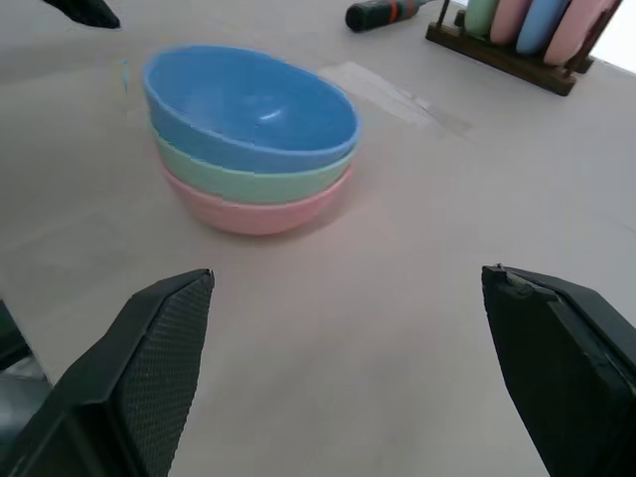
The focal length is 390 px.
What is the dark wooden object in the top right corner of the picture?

It is a rack holding several pastel-coloured items upright.

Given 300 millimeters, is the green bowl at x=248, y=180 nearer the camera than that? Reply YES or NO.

YES.

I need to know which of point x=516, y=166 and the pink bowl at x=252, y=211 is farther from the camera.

point x=516, y=166

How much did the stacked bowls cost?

The photo can't show what the bowls cost, so I can't tell.

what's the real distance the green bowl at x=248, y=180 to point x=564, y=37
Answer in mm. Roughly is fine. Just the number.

459

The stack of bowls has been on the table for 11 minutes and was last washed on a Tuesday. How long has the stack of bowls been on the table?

11 minutes

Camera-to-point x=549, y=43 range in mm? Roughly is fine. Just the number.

485

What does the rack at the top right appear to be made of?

Dark wood

